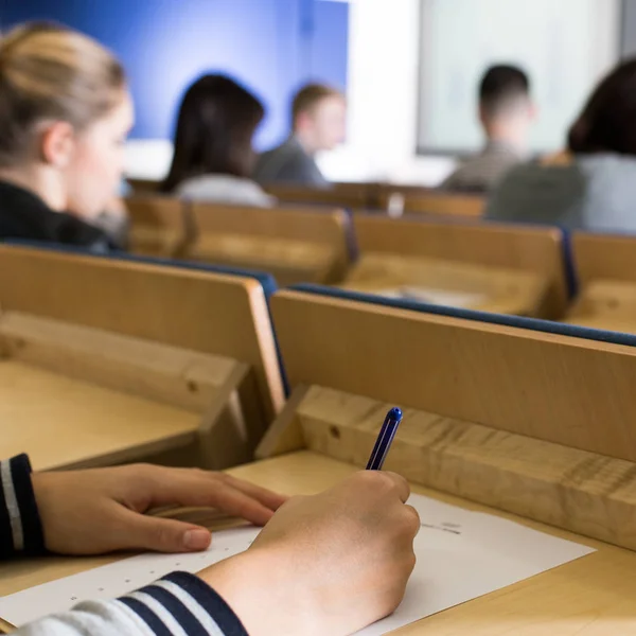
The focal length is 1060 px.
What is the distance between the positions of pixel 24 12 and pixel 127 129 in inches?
217

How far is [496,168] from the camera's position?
491 centimetres

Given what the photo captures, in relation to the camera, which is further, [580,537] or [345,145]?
[345,145]

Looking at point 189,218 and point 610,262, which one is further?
point 189,218

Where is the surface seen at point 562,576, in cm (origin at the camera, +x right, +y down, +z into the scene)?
(22, 24, 97)

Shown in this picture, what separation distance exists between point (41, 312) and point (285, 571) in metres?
1.28

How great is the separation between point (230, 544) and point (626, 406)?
412mm

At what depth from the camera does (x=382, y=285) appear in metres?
2.84

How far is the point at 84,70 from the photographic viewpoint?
231cm

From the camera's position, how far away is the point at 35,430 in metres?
1.50

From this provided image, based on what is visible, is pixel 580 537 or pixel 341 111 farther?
pixel 341 111

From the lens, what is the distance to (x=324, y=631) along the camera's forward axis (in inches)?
33.7

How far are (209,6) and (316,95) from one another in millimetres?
2024

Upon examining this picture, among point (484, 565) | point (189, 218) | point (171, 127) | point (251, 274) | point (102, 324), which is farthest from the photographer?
point (171, 127)

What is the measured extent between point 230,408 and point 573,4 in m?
6.66

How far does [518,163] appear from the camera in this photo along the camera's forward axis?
334 centimetres

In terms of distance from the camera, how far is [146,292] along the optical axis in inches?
66.6

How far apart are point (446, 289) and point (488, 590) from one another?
1834 millimetres

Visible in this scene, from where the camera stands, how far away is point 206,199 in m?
4.11

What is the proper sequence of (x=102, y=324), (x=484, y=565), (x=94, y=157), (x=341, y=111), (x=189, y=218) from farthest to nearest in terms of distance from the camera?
(x=341, y=111) > (x=189, y=218) > (x=94, y=157) > (x=102, y=324) > (x=484, y=565)

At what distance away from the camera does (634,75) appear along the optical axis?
9.72ft

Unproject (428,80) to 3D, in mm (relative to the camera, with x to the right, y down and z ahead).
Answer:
(914, -1964, 8727)

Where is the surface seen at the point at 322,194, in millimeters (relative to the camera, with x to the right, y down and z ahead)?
(23, -604, 5176)
